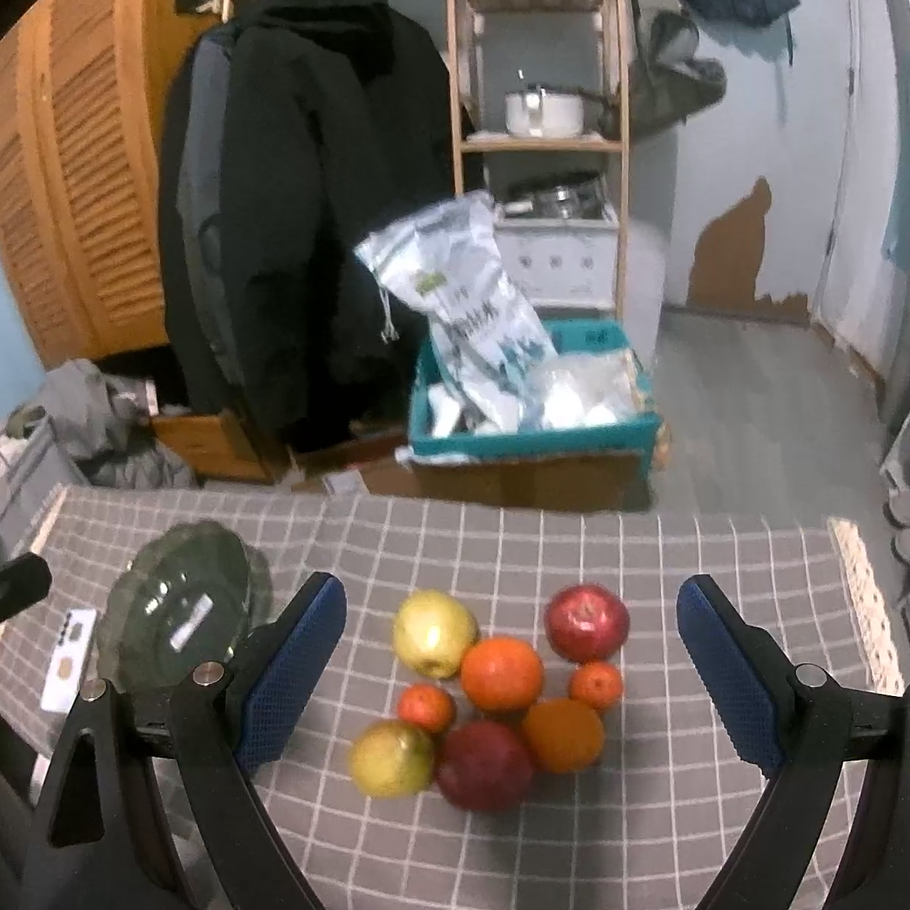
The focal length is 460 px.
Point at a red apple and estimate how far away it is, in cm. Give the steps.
Pixel: (588, 622)
Edge pixels: (546, 630), (628, 615)
Apparent size = sqrt((628 - 546)^2 + (630 - 615)^2) = 83 px
True size ≈ 6.8 cm
Distance from the camera = focal length * true size / apparent size = 460 * 6.8 / 83 = 37.7 cm
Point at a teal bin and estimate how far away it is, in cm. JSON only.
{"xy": [571, 335], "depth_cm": 78.7}
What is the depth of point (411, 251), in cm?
55.3
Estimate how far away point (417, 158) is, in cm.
64.1
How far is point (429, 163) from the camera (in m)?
0.66
